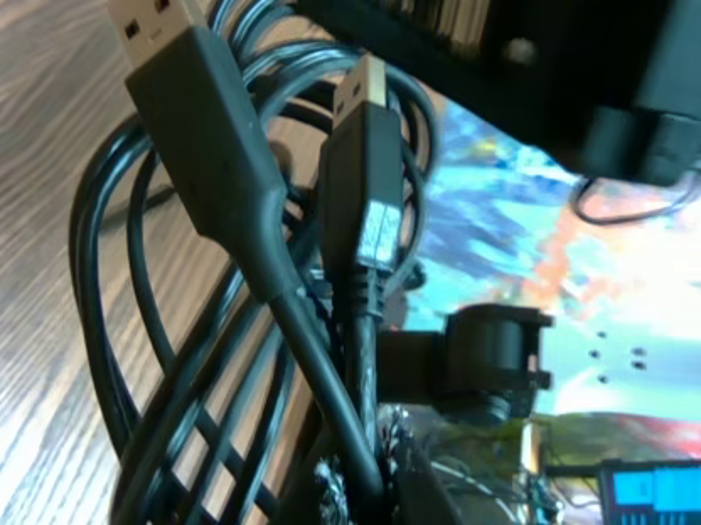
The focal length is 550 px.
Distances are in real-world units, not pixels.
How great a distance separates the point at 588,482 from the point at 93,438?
1534 mm

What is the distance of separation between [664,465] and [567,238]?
0.674 m

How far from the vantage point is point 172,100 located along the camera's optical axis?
0.087 m

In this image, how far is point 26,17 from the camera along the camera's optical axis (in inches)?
9.47

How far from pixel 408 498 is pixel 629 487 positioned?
60.25 inches

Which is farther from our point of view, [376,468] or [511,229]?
[511,229]

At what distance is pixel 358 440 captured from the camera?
78 millimetres

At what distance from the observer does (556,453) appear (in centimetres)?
146.0

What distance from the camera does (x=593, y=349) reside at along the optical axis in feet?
1.251

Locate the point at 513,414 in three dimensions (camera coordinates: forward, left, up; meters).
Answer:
(0.386, -0.117, -0.109)

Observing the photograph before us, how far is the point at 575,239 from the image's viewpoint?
1.010 m

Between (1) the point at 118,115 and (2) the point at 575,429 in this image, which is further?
(2) the point at 575,429

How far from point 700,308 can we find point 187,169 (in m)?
1.178

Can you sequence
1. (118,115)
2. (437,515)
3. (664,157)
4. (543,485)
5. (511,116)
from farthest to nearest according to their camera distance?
(543,485), (118,115), (511,116), (664,157), (437,515)

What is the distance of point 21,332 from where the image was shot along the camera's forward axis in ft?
0.768

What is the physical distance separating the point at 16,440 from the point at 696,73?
0.884 ft

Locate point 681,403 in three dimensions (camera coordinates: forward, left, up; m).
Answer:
(0.359, -0.226, -0.096)

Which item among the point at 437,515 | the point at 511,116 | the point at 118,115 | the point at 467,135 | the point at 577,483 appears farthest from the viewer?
the point at 577,483

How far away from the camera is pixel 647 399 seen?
365 millimetres

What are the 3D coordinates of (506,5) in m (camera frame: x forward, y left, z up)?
(0.141, -0.041, 0.068)

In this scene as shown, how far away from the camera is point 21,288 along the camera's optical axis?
0.771ft

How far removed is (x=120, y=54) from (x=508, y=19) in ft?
0.710

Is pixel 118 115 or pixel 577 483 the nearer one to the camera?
pixel 118 115
